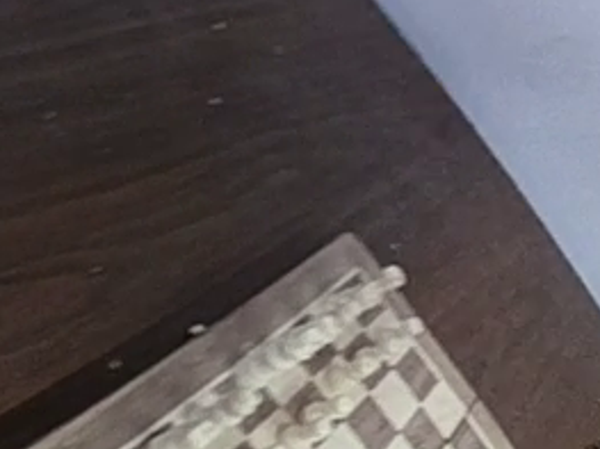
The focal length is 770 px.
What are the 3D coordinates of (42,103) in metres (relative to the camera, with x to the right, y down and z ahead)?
(-0.151, -0.070, 0.429)

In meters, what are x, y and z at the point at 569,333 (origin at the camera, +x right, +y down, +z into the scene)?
(0.250, 0.103, 0.685)

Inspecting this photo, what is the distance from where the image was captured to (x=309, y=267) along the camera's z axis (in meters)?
0.466

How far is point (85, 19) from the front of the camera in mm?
491

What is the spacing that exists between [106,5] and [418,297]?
1.015ft

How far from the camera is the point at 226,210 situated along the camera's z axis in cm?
48.3

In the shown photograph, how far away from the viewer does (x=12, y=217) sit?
37.7cm

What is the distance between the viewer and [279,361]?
0.406m

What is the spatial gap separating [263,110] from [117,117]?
0.133 m

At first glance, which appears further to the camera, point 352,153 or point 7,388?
point 352,153

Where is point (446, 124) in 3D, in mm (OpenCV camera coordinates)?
(144, -96, 741)

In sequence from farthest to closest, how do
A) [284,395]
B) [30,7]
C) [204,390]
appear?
[30,7]
[284,395]
[204,390]

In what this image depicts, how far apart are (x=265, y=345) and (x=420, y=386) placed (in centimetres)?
12.0

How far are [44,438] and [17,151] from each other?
170 mm

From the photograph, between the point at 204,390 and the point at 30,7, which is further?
the point at 30,7

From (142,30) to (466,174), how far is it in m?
0.340

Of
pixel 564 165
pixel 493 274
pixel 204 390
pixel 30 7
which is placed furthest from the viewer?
pixel 564 165

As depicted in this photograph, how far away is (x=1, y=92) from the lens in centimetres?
41.4

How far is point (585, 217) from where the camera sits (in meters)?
0.811

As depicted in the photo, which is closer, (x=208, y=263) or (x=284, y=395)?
(x=284, y=395)

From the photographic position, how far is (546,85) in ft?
2.598

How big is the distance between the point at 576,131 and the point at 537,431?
0.353 metres

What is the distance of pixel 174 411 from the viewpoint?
1.157ft
